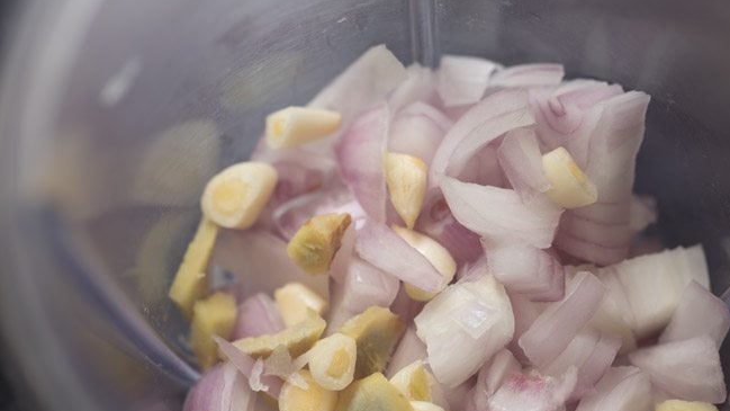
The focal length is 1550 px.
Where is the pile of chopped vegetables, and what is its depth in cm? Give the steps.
Position in the image: (449, 316)
Edges: (179, 271), (719, 362)
Apparent size = √((719 - 179)² + (362 - 271)²) = 548 px
Actual size ≈ 10.0 cm
Depth = focal length · actual size / apparent size = 1550 · 10.0 / 548 = 28.3 cm
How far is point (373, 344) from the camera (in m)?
0.28
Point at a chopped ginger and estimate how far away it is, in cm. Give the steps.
Position in the image: (194, 268)
Edges: (182, 313), (209, 221)
Apparent size = √((209 - 182)² + (313 - 221)²) = 96 px
Actual size ≈ 1.9 cm
Depth = focal length · actual size / apparent size = 1550 · 1.9 / 96 = 30.7 cm
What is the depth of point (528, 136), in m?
0.29
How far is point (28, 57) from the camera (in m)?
0.24
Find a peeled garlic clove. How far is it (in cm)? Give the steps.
Position in the image: (299, 126)
Edges: (264, 133), (341, 117)
Apparent size = √((341 - 264)² + (133 - 117)²) = 79 px
Actual size ≈ 1.5 cm
Depth = focal length · actual size / apparent size = 1550 · 1.5 / 79 = 29.4 cm
